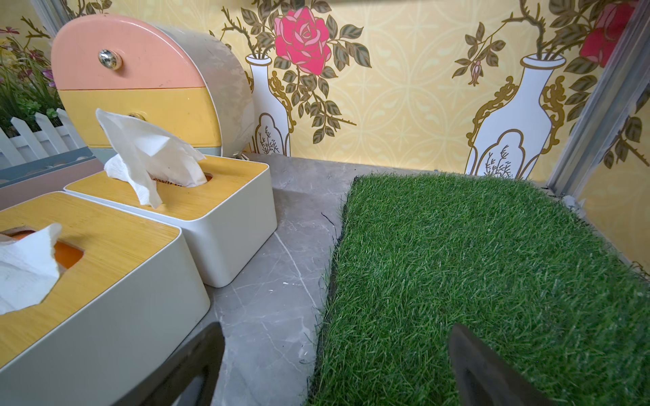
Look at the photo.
**Question:** Could you check if the spot at [231, 221] is closer to the camera than 10 cm? (Y/N)
**Answer:** N

**Question:** How far off is the spot at [546, 344] from whoever took this picture?
**Answer:** 19.8 cm

**Question:** Estimate depth: the spot at [363, 318].
**Answer:** 22.1 cm

**Question:** distance camera the spot at [311, 90]
**Answer:** 51.2 cm

